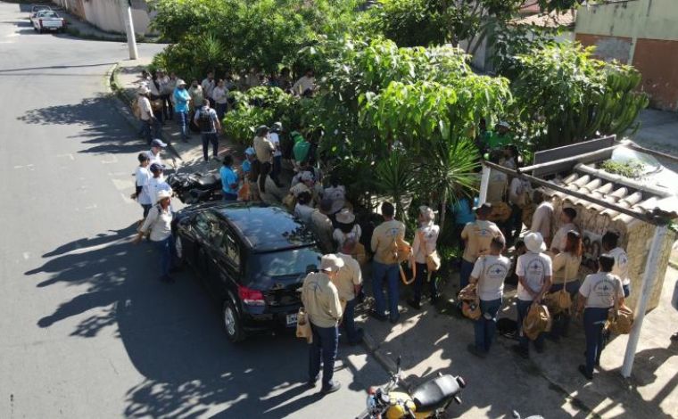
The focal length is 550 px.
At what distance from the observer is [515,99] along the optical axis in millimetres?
9812

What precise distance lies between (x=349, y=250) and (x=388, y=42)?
12.5ft

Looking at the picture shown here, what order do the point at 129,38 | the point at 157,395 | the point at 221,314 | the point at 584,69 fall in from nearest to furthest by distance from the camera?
the point at 157,395
the point at 221,314
the point at 584,69
the point at 129,38

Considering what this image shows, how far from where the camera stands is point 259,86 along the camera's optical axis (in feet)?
55.2

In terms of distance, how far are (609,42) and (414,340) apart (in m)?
19.2

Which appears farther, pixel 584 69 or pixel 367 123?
pixel 584 69

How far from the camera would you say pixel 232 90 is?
1659 centimetres

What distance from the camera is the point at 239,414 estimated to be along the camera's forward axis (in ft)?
20.0

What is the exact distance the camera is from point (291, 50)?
17.0 metres

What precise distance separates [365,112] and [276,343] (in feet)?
11.2

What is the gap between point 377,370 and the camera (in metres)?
6.94

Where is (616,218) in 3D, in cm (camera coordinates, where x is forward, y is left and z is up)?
(717, -360, -12)

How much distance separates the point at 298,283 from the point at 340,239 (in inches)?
41.5

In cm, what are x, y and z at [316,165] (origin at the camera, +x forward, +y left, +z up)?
(1126, 46, 90)

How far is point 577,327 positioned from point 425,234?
2.51m

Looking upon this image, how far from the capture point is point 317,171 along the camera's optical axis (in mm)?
10578

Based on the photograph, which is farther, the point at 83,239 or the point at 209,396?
the point at 83,239

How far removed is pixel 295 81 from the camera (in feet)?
59.4

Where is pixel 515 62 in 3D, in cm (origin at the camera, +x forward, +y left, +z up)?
(1093, -348, 290)

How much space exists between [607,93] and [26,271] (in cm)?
1030

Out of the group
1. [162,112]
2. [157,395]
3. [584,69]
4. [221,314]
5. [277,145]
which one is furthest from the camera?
[162,112]

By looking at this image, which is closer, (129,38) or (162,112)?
(162,112)

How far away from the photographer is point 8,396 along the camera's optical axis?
20.4ft
